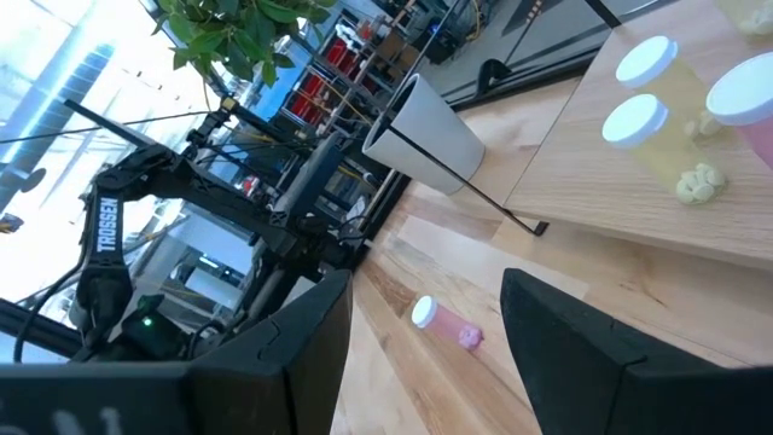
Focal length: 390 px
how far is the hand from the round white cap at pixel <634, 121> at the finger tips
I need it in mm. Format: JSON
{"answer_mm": 140}
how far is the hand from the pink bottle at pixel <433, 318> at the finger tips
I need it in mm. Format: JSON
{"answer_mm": 234}
